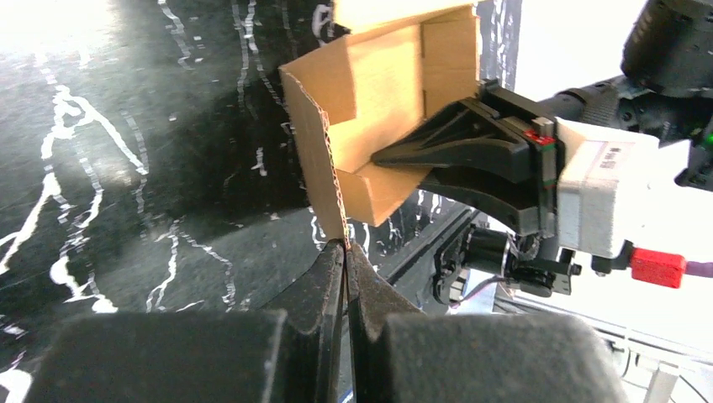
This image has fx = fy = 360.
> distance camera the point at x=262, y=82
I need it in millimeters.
195
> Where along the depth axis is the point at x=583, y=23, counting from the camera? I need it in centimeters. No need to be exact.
59
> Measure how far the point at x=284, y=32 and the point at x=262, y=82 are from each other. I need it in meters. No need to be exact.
0.03
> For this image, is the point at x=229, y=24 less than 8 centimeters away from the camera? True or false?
false
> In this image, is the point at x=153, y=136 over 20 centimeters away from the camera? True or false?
false
